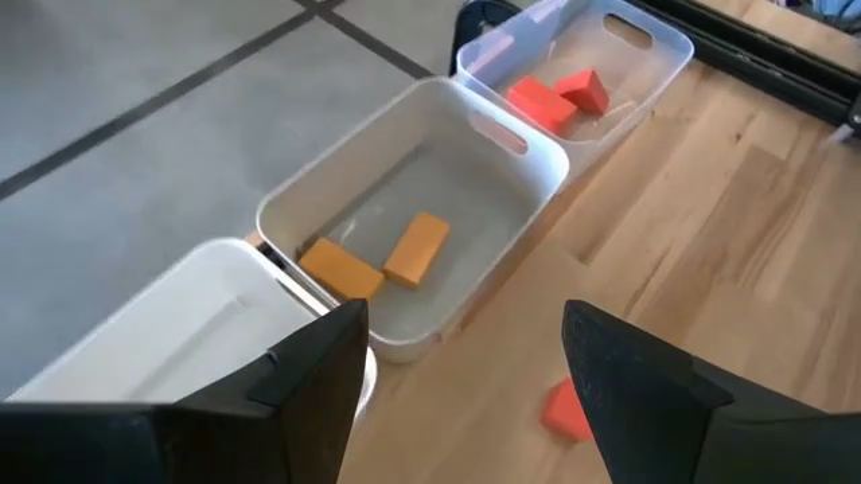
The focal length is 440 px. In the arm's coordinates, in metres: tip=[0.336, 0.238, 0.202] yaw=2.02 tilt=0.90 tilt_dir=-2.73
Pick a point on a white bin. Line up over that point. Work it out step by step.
White bin: at (176, 352)
Going straight down, the gripper lands at: (436, 443)
Gap right in the image ≈ -0.181 m
Gap up in the image ≈ 0.054 m
Image right, in the arm's axes = (cos(yaw), sin(yaw)) = (cos(2.02), sin(2.02)) = (-0.434, 0.901)
Image up, in the arm's axes = (-sin(yaw), cos(yaw)) = (-0.901, -0.434)
Move = gap right × image right + gap up × image up = -0.181 × (-0.434, 0.901) + 0.054 × (-0.901, -0.434) = (0.030, -0.187) m
New position = tip + move = (0.336, 0.238) + (0.030, -0.187) = (0.366, 0.051) m
Length of the move = √(0.030² + (-0.187)²) = 0.189 m
Lined up before the move (within 0.02 m)? 0.189 ≥ 0.02, so no
